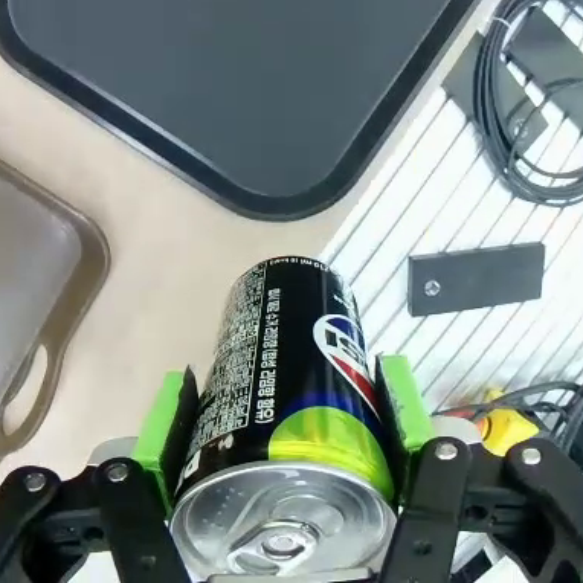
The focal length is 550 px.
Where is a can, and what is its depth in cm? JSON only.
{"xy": [286, 483], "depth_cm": 9.5}
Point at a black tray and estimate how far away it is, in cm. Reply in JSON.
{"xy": [222, 2], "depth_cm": 30.8}
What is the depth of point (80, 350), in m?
0.363
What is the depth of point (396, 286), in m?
0.541
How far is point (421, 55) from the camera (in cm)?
33.0
